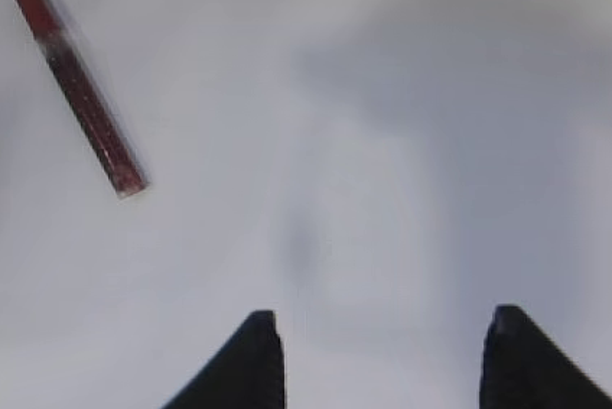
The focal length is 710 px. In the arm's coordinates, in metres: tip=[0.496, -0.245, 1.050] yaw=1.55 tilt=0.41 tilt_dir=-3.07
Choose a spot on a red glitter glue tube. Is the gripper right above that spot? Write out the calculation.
Red glitter glue tube: at (111, 149)
Going straight down, the gripper lands at: (388, 216)
Offset right in the picture ≈ -0.146 m
Offset up in the picture ≈ 0.036 m
Picture right, in the arm's axes = (cos(yaw), sin(yaw)) = (cos(1.55), sin(1.55)) = (0.021, 1.000)
Picture up, in the arm's axes = (-sin(yaw), cos(yaw)) = (-1.000, 0.021)
Move = offset right * picture right + offset up * picture up = -0.146 * (0.021, 1.000) + 0.036 * (-1.000, 0.021) = (-0.039, -0.145) m
New position = tip + move = (0.496, -0.245) + (-0.039, -0.145) = (0.457, -0.390) m
Length of the move = sqrt((-0.039)^2 + (-0.145)^2) = 0.150 m
Lined up (within 0.02 m)? 0.150 >= 0.02, so no
